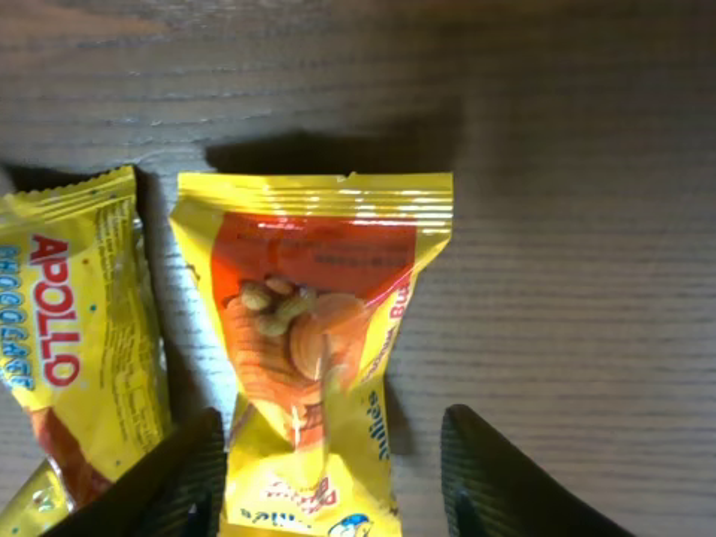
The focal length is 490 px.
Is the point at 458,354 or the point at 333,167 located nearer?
the point at 333,167

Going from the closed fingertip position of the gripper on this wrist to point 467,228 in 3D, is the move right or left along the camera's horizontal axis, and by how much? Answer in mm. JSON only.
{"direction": "right", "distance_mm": 35}

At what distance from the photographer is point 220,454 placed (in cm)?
9.0

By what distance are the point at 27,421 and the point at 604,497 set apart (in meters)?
0.201

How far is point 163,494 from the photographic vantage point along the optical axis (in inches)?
2.42

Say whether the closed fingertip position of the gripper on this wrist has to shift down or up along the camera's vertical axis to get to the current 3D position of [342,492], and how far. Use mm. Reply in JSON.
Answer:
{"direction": "down", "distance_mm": 26}

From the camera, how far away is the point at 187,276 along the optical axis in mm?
138

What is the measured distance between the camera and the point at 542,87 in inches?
4.51

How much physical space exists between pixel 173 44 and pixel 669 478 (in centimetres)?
19.5

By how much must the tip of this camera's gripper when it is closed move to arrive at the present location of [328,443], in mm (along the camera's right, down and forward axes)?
(-1, 9, 26)

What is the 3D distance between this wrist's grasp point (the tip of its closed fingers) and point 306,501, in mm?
44

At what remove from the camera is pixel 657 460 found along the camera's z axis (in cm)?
15.9

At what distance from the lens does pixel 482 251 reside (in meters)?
0.132

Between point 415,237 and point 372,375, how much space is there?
4.6 cm

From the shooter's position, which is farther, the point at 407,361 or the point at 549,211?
the point at 407,361

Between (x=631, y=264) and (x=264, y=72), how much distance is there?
0.349 ft

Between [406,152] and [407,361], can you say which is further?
[407,361]

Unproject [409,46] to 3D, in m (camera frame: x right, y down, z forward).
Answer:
(0.012, -0.051, 0.112)

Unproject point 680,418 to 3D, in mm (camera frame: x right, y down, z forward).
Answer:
(97, 45, 152)

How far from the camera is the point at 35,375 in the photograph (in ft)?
0.352

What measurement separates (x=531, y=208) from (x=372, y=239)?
4.6 cm

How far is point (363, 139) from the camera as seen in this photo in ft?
0.395

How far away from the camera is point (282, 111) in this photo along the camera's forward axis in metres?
0.118

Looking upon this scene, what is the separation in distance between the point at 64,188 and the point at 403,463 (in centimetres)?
13.3

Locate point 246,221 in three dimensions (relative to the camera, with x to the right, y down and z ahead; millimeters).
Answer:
(-26, -11, 112)
